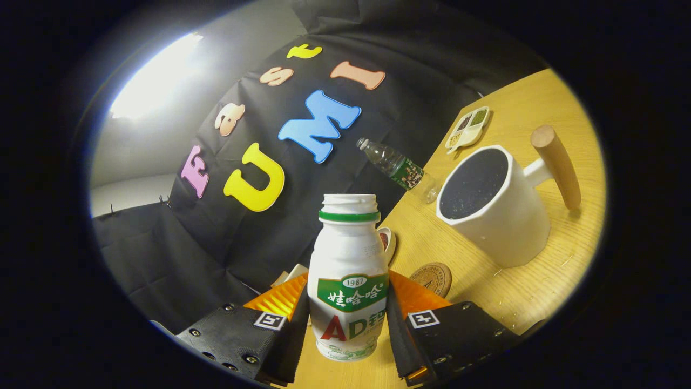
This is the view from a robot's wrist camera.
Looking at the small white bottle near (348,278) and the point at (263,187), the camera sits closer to the small white bottle near (348,278).
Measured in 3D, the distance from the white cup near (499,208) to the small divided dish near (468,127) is 449 millimeters.
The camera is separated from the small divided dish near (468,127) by 365 millimeters.
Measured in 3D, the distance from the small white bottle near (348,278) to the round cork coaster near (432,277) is 142 millimeters.
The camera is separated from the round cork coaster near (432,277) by 178 millimeters.
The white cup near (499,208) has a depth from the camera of 71 millimeters.
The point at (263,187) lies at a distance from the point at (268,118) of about 414 millimeters.
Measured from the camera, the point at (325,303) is 91 millimeters away.
